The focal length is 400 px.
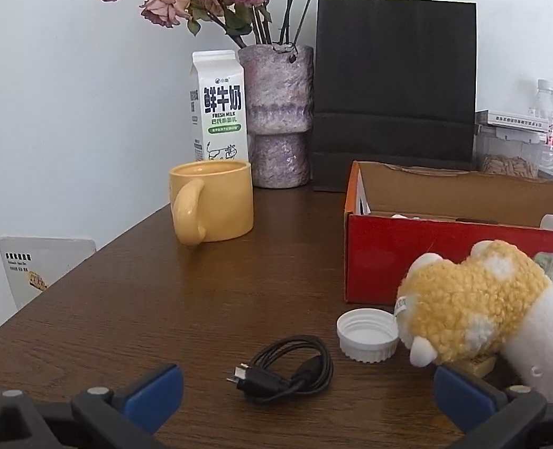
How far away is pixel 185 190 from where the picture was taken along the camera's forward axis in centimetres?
38.5

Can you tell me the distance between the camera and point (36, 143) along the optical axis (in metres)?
0.874

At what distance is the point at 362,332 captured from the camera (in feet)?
0.758

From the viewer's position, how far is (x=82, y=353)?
24.3 cm

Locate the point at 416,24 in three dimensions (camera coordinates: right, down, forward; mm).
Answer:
(210, -321, 534)

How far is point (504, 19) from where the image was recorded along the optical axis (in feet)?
1.889

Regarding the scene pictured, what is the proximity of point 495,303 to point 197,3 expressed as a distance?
621 mm

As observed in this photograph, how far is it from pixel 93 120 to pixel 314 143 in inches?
20.99

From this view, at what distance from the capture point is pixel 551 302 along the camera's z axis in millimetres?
177

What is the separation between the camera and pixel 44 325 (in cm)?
27.6

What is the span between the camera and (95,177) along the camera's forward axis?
864 mm

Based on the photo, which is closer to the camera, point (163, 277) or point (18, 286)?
point (163, 277)

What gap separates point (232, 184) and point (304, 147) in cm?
26.5

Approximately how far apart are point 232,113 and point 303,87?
0.121 m

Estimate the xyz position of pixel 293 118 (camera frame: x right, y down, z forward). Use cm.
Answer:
(2.5, -17.1, 61.9)

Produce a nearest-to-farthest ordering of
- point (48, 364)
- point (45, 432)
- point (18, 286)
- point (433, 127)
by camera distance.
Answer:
point (45, 432), point (48, 364), point (433, 127), point (18, 286)

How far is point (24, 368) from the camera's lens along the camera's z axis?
223 millimetres

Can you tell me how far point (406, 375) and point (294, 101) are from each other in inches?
19.48

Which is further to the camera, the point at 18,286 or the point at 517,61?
the point at 18,286

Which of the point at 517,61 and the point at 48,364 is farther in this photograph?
the point at 517,61

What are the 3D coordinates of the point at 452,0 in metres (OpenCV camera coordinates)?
(0.310, -0.426, 0.591)

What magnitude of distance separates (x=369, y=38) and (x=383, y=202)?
0.277 meters

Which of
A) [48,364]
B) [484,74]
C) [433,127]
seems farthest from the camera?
[484,74]
